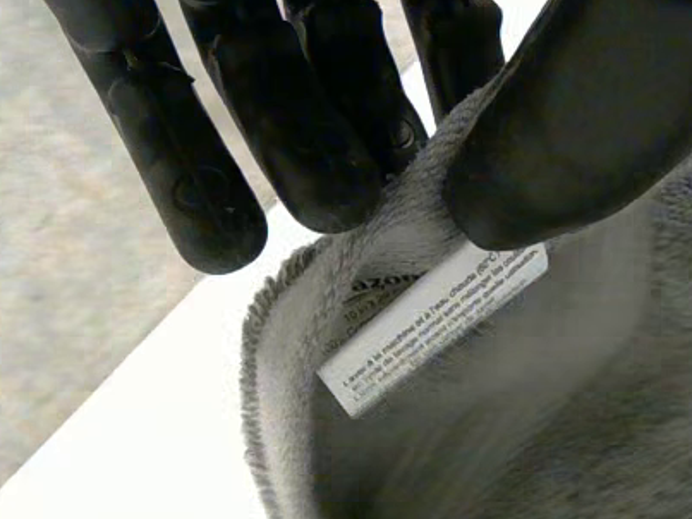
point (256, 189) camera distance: 0.71 metres
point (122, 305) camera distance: 0.67 metres
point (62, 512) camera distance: 0.53 metres
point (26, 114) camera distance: 0.62 metres
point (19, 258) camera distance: 0.63 metres
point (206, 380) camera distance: 0.54 metres
